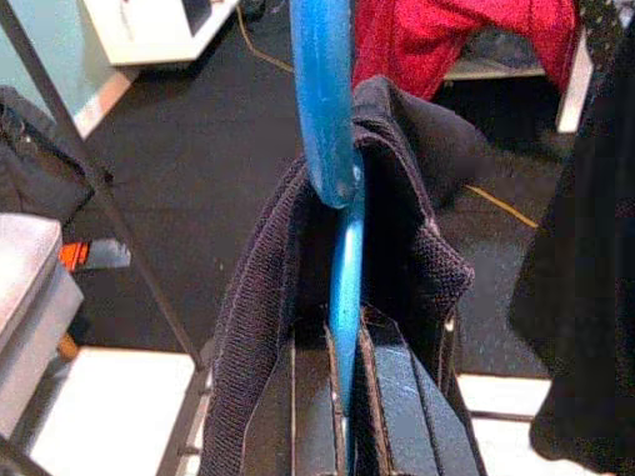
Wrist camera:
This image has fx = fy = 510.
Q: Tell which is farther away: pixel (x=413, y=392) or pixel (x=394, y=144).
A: It's pixel (x=394, y=144).
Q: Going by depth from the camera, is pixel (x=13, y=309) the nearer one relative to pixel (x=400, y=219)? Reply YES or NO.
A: NO.
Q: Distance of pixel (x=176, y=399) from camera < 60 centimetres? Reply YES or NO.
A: NO.
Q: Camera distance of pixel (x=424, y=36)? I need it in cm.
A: 114.6 centimetres, roughly.
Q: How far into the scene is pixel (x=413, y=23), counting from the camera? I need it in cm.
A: 115.4 centimetres or so.
